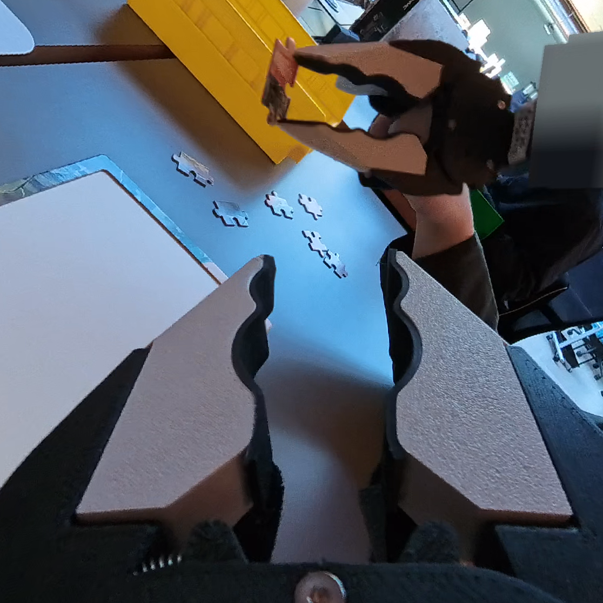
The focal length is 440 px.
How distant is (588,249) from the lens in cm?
121.2

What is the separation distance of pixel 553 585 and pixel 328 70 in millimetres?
276

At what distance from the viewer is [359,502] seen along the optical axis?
0.394 metres

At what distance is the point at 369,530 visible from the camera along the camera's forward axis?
38.3cm

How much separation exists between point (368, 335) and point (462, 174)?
0.952 ft

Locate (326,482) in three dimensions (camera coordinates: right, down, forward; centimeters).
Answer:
(2.4, 15.7, 38.0)

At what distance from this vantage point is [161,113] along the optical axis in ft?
1.612

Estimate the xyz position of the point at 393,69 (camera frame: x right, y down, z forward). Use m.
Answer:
(0.059, -0.146, 0.268)

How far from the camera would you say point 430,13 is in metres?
1.419

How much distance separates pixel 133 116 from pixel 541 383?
475mm

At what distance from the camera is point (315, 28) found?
3.561 ft

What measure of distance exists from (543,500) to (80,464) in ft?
0.236

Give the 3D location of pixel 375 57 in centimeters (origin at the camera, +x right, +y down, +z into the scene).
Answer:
(4.7, -15.0, 26.3)

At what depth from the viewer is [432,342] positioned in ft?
0.304

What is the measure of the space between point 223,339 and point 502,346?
2.40 inches

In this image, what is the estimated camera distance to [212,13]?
1.719ft

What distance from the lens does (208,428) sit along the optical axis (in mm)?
77
